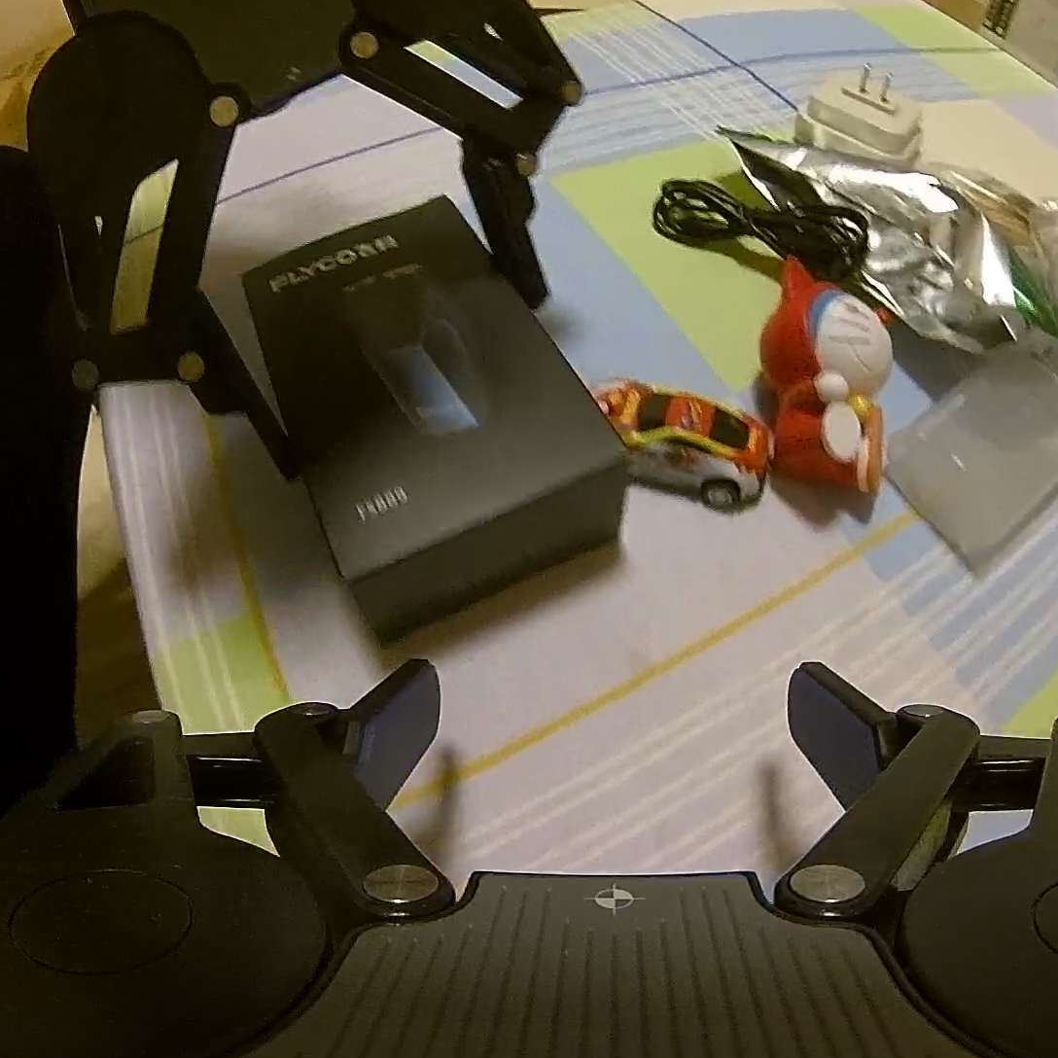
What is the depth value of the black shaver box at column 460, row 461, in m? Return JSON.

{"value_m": 0.178}

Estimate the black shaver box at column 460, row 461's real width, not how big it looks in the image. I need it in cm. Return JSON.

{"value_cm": 7.6}

